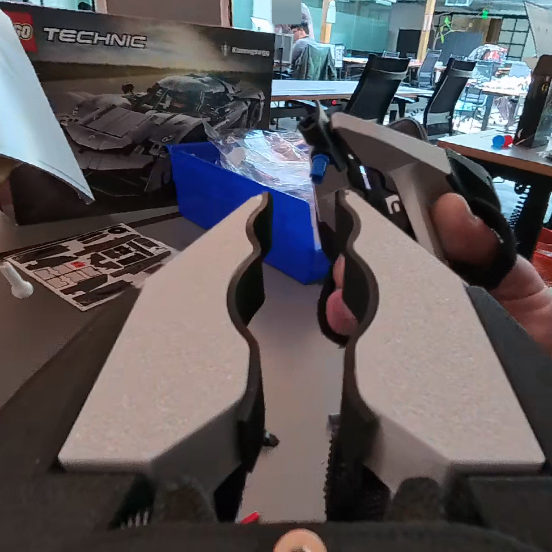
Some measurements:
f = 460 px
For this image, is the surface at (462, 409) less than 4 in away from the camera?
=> yes
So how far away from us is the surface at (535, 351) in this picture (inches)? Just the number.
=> 3.1
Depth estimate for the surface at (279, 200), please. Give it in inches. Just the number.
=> 19.3
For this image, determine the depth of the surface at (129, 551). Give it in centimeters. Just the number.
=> 5.3
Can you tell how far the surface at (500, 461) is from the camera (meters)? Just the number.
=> 0.063
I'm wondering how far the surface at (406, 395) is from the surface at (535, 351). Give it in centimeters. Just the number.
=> 2.6
